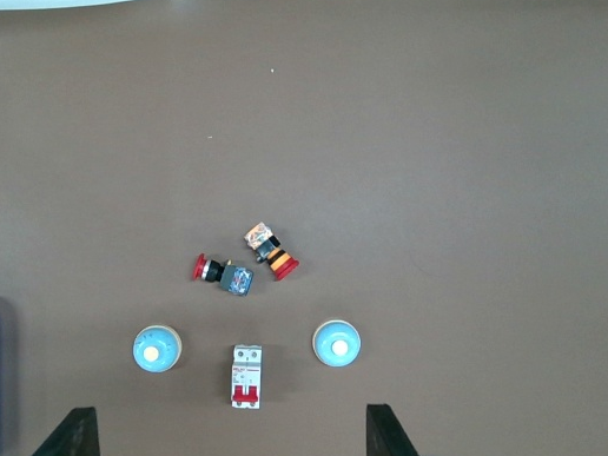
I need to move sideways to line up with the bells at 156,349, and the move is 12.2cm to the left.
Depth-wise, along the approach, the bells at 156,349 lies in front of the fingers by 41.5cm.
